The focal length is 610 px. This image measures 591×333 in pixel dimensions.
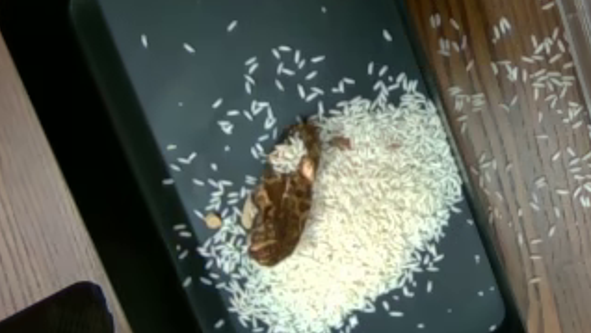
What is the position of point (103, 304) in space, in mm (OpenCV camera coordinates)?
(-29, 21, 102)

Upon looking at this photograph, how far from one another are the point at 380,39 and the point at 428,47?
2.4 centimetres

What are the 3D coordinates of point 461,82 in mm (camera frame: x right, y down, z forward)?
(82, -41, 289)

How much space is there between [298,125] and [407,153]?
0.057 m

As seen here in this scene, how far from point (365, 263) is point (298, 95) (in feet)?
0.309

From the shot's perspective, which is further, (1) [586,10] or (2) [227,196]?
(2) [227,196]

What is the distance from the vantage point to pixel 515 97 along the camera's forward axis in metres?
0.283

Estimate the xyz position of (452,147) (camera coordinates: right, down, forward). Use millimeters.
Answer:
(79, -9, 296)

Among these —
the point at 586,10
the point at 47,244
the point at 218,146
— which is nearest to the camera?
the point at 586,10

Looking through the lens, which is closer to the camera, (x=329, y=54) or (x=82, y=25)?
(x=329, y=54)

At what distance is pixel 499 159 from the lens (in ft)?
0.962

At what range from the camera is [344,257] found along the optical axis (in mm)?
324

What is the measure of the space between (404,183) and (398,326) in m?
0.080

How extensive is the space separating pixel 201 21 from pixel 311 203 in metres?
0.109

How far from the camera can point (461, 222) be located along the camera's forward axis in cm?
30.5

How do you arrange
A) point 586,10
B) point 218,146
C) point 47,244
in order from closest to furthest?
point 586,10 < point 218,146 < point 47,244

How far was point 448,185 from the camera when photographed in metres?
0.301

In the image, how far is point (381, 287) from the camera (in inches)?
12.77

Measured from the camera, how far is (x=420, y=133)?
11.71 inches

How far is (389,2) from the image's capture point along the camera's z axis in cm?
28.7

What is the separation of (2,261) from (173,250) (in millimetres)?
106

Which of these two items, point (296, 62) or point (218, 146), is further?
point (218, 146)

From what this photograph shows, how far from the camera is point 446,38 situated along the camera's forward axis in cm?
28.5
